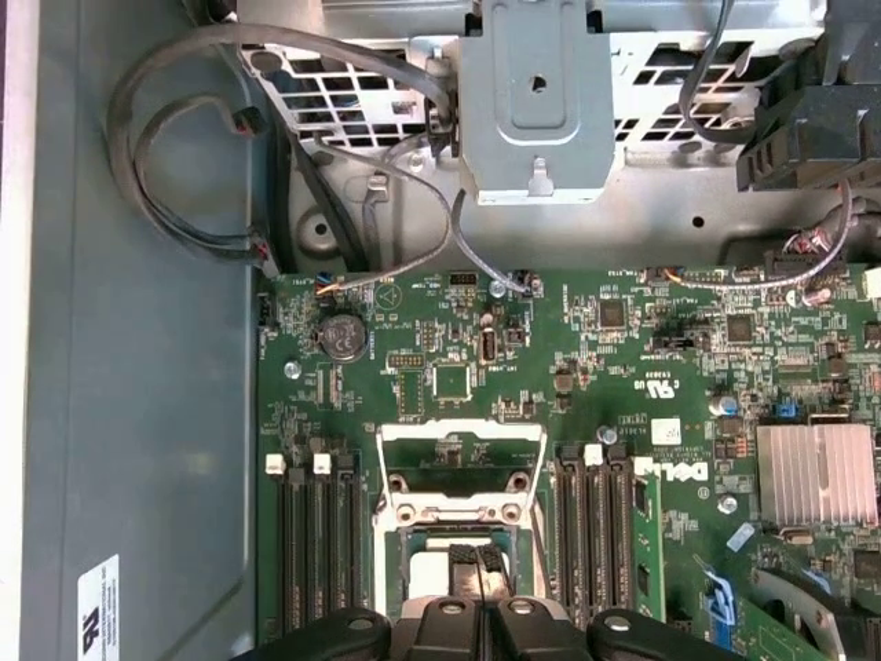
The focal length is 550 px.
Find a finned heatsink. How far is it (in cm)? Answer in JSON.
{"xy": [815, 475], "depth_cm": 23.2}
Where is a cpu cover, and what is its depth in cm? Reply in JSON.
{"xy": [461, 428], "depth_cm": 24.6}
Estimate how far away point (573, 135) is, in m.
0.171
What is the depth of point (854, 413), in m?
0.243
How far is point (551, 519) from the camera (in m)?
0.242
